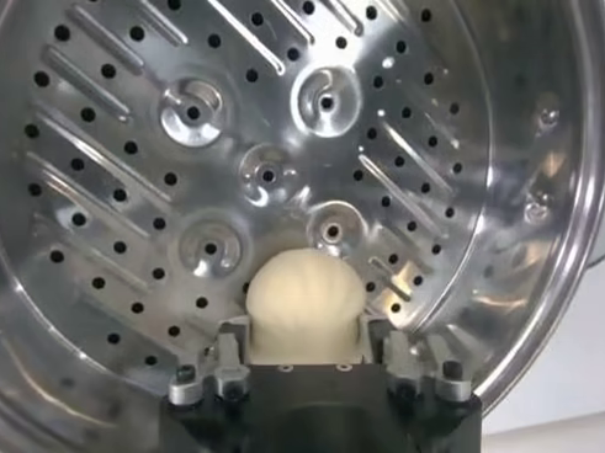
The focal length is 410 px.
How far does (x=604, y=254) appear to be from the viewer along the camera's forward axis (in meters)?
0.50

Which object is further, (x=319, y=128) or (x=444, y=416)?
(x=319, y=128)

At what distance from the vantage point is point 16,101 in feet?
0.59

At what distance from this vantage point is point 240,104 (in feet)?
0.69

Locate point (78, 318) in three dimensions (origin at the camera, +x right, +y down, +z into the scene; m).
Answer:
(-0.116, 0.047, 0.205)

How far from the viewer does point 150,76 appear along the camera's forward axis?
0.641ft

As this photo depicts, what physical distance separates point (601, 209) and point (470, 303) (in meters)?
0.09

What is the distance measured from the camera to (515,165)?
244 mm

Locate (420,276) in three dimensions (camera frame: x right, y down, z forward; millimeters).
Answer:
(76, 32, 265)

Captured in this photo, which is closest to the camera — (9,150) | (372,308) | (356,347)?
(9,150)

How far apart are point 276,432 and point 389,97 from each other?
184mm

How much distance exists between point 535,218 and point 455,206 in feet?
0.15

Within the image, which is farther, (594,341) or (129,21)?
(594,341)

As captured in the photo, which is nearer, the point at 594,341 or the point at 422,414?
the point at 422,414

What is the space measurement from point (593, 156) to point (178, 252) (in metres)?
0.21

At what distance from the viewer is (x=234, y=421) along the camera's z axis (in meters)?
0.13

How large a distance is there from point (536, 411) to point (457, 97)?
43.6cm

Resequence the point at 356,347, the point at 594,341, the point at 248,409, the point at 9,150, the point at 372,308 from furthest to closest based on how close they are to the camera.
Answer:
the point at 594,341, the point at 372,308, the point at 356,347, the point at 9,150, the point at 248,409

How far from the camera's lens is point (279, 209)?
0.23 m

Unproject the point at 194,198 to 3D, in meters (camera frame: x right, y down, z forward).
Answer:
(-0.058, -0.015, 0.215)

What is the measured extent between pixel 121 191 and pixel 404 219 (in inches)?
6.41

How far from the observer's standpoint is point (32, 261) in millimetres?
193

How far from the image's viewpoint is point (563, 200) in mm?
210
